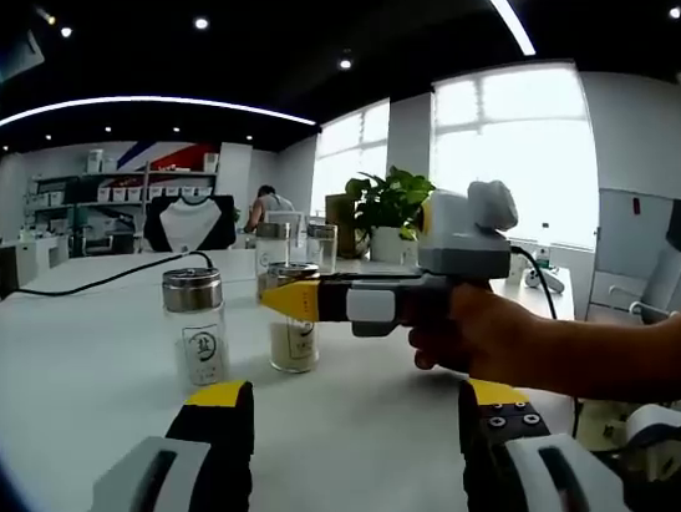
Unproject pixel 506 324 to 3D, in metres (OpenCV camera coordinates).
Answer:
(0.106, 0.043, 0.140)

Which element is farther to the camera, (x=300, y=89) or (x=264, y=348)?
(x=300, y=89)

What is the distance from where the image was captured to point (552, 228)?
5.334 feet

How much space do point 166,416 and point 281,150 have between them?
5819 millimetres

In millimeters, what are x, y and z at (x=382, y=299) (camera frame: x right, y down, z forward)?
(26, 26, 155)

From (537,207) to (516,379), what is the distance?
2.258 metres

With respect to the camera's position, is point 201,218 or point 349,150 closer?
point 201,218

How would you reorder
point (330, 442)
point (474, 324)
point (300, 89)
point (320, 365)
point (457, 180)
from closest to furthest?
point (330, 442) → point (474, 324) → point (320, 365) → point (457, 180) → point (300, 89)

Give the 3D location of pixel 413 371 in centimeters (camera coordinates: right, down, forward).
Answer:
(6.4, 10.2, 20.9)

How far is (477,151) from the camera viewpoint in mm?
2139

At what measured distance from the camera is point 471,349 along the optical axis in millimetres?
161

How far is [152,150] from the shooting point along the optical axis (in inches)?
149.01

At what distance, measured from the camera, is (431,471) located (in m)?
0.097

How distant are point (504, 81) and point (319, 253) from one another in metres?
2.719

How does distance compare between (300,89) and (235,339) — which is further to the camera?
(300,89)

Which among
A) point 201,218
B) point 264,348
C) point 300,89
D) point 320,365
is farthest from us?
point 300,89

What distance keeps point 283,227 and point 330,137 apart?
415.2cm

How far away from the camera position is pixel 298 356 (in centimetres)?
19.9

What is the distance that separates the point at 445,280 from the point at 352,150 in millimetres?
3790

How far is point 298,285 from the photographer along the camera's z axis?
0.173m

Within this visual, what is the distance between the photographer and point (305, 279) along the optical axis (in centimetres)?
19.8

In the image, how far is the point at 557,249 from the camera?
1585 millimetres

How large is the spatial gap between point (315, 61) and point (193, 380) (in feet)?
11.363
